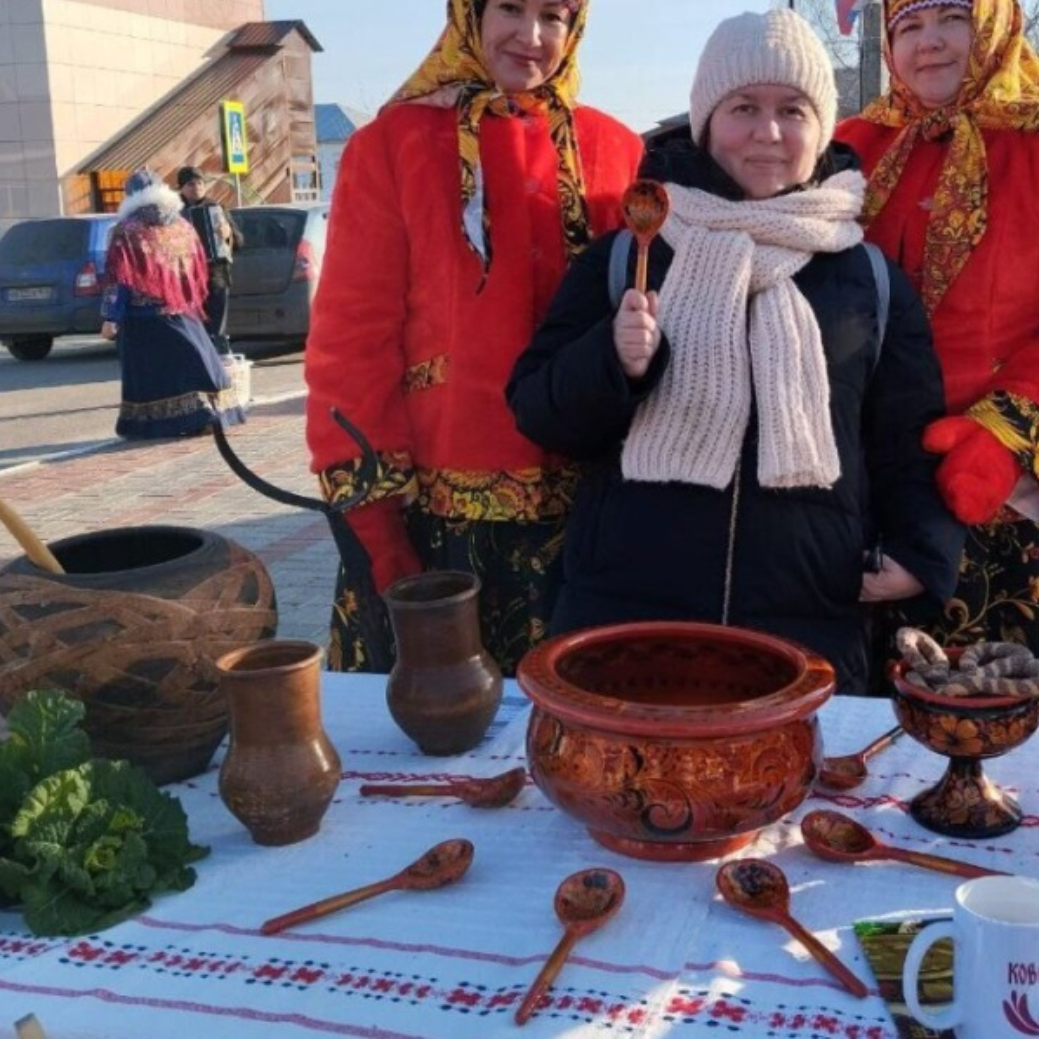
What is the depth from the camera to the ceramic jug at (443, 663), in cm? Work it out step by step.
Opposite edges: (445, 570), (448, 756)
Physical span parallel to the image plane ~ 22.4 cm
Span in pixels = sqrt((448 - 445)**2 + (756 - 570)**2) = 186 px
Focal length ~ 1330 px
Depth = focal length * physical span / span in pixels = 1330 * 22.4 / 186 = 160.2 cm
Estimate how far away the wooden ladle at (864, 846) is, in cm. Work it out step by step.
Opposite edges: (808, 812), (996, 874)
Physical span parallel to the image plane ~ 19.9 cm
Span in pixels = sqrt((996 - 808)**2 + (874 - 812)**2) = 198 px
Depth = focal length * physical span / span in pixels = 1330 * 19.9 / 198 = 133.7 cm
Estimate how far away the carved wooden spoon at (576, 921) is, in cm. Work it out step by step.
Opposite edges: (622, 877), (514, 1015)
Physical span parallel to the image plane ~ 16.1 cm
Span in pixels = sqrt((622 - 514)**2 + (1015 - 877)**2) = 175 px
Depth = focal length * physical span / span in pixels = 1330 * 16.1 / 175 = 122.4 cm
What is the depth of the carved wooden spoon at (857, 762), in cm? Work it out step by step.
Opposite edges: (818, 772), (904, 733)
Physical span parallel to the image plane ~ 10.8 cm
Span in pixels = sqrt((904 - 818)**2 + (772 - 733)**2) = 94 px
Depth = focal length * physical span / span in pixels = 1330 * 10.8 / 94 = 152.8 cm
